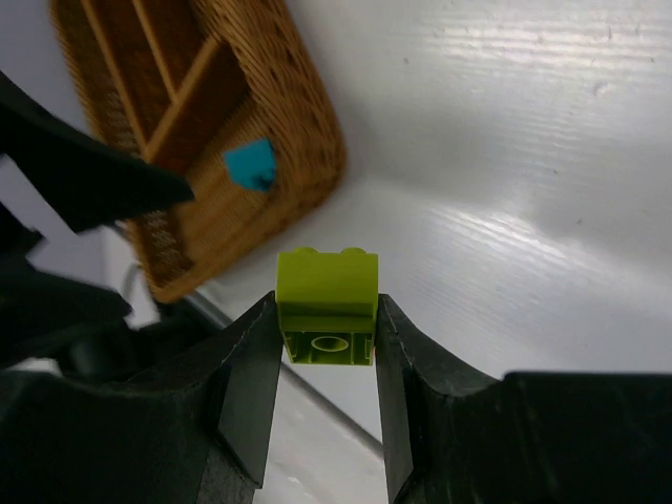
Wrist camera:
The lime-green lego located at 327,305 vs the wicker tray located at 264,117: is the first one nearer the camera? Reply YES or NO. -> YES
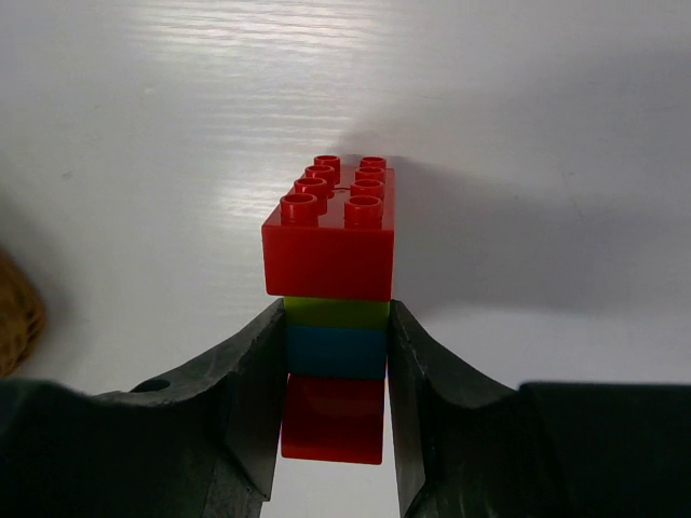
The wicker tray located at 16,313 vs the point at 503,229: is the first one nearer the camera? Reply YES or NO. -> NO
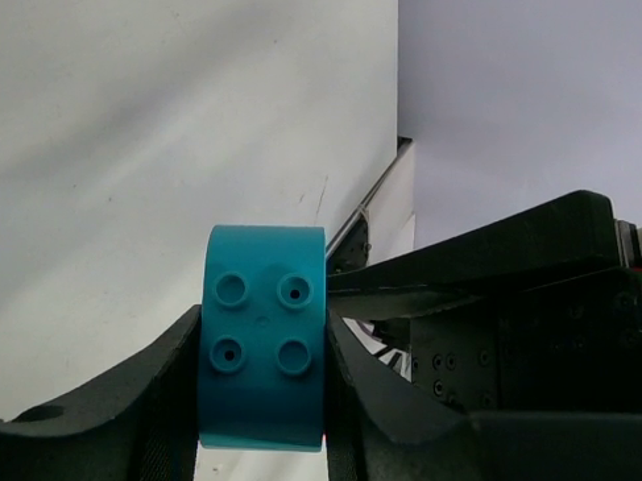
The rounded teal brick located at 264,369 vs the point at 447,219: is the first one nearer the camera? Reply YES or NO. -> YES
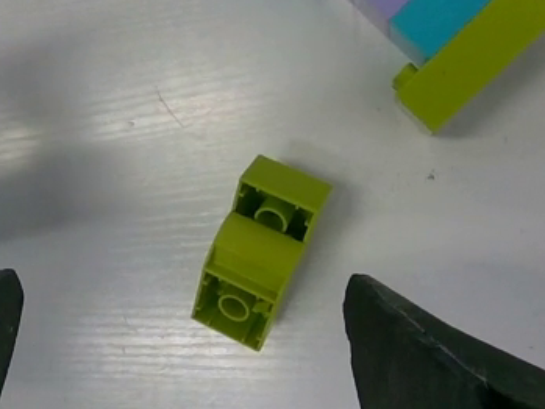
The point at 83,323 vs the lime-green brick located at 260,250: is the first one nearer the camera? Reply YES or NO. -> NO
